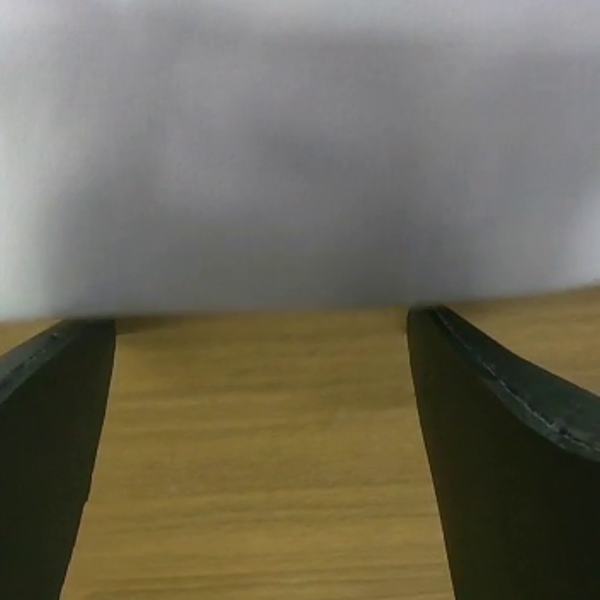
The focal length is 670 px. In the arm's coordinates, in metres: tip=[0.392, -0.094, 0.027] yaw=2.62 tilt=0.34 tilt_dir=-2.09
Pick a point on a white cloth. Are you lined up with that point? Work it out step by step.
White cloth: pixel (70, 63)
Spot straight below the gripper: (260, 316)
Offset right in the picture ≈ -0.031 m
Offset up in the picture ≈ 0.058 m
Picture right, in the arm's axes = (cos(yaw), sin(yaw)) = (cos(2.62), sin(2.62)) = (-0.867, 0.498)
Picture up, in the arm's axes = (-sin(yaw), cos(yaw)) = (-0.498, -0.867)
Move = offset right × picture right + offset up × picture up = -0.031 × (-0.867, 0.498) + 0.058 × (-0.498, -0.867) = (-0.002, -0.066) m
Goal = tip + move = (0.392, -0.094) + (-0.002, -0.066) = (0.390, -0.160) m
Length of the move = √((-0.002)² + (-0.066)²) = 0.066 m
Lined up (within 0.02 m)? 0.066 ≥ 0.02, so no
